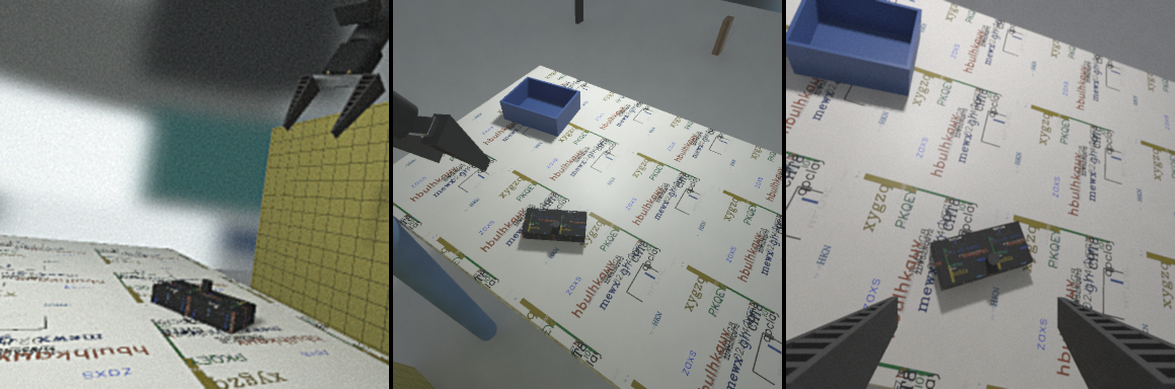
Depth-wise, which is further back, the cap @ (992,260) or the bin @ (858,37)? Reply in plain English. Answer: Of the cap @ (992,260) and the bin @ (858,37), the camera is farther from the bin.
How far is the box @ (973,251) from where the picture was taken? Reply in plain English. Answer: The box @ (973,251) appears at a camera distance of 42.7 cm.
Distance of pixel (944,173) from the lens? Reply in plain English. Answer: Pixel (944,173) has a depth from the camera of 49.6 cm.
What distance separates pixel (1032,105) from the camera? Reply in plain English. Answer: The range from the camera to pixel (1032,105) is 60.0 cm.
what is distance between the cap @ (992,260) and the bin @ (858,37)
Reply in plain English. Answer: In the real scene, the cap @ (992,260) and the bin @ (858,37) are separated by 47.0 cm, point to point.
